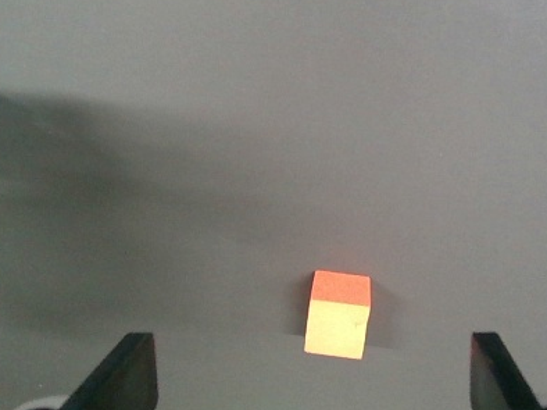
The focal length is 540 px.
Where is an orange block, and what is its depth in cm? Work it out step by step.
Location: (342, 295)
Edge pixels: (333, 356), (344, 273)
Size in pixels = √((344 - 333)² + (356 - 273)²) = 84 px
Physical size ≈ 8.4 cm
Distance from the camera = focal length · physical size / size in pixels = 540 · 8.4 / 84 = 54.0 cm
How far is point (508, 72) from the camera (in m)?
0.52
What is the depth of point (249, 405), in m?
0.64
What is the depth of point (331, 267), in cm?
58.3
